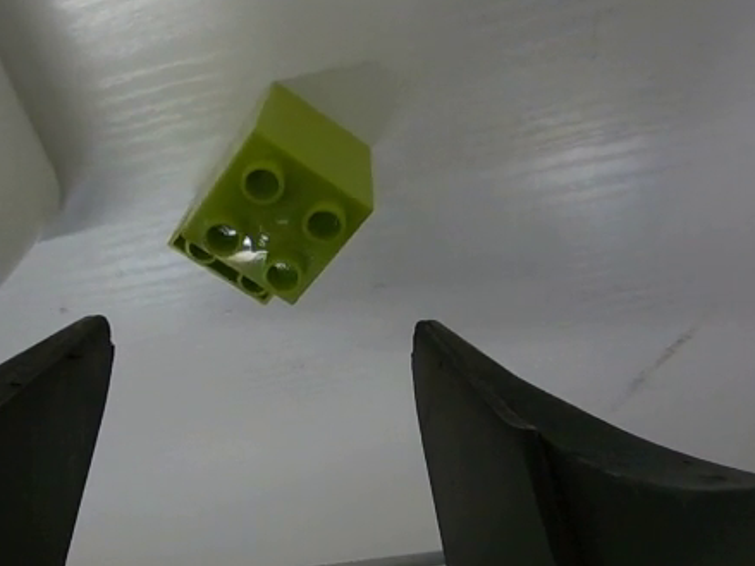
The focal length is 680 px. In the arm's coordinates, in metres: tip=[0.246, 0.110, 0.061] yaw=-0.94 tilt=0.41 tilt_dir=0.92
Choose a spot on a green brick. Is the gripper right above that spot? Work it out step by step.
Green brick: pixel (277, 214)
Going straight down, the gripper lands at: (286, 236)
Error right in the image ≈ 0.003 m
Error up in the image ≈ 0.025 m
Image right, in the arm's axes = (cos(yaw), sin(yaw)) = (cos(-0.94), sin(-0.94)) = (0.590, -0.808)
Image up, in the arm's axes = (-sin(yaw), cos(yaw)) = (0.808, 0.590)
Move = error right * image right + error up * image up = 0.003 * (0.590, -0.808) + 0.025 * (0.808, 0.590) = (0.022, 0.012) m
Goal = tip + move = (0.246, 0.110) + (0.022, 0.012) = (0.268, 0.122) m
Distance to move = sqrt(0.022^2 + 0.012^2) = 0.025 m
Lined up (within 0.02 m)? 0.025 >= 0.02, so no
